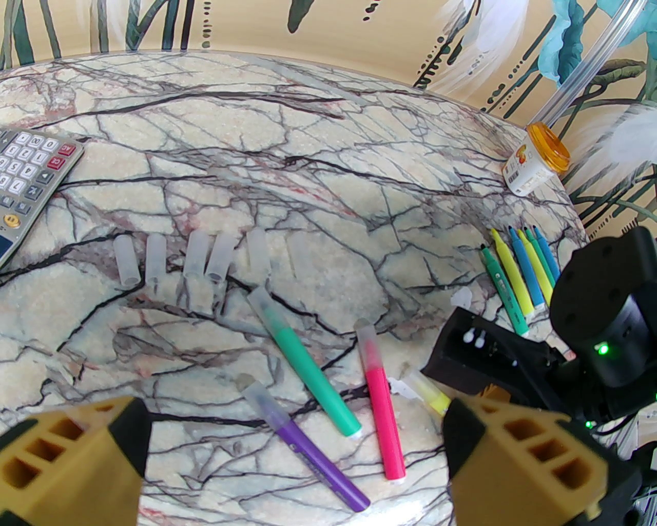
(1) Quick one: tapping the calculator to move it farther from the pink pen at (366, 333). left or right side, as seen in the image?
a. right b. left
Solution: a
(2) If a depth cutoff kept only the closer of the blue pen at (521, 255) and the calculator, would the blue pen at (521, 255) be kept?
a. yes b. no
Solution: b
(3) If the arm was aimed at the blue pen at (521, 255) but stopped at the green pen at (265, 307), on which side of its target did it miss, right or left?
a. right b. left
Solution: b
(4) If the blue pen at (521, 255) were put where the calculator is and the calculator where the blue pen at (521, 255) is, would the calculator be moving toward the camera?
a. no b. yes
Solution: a
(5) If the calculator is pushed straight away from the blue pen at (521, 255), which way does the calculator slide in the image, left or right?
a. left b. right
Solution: a
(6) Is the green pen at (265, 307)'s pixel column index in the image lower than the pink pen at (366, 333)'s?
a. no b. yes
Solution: b
